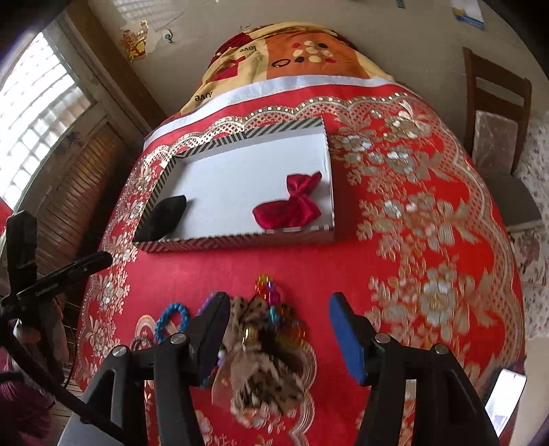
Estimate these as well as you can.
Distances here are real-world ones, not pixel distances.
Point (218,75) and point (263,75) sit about 15 cm from each other.
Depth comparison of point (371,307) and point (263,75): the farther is point (263,75).
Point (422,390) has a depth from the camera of 5 cm.
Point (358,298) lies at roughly 20 cm from the camera.
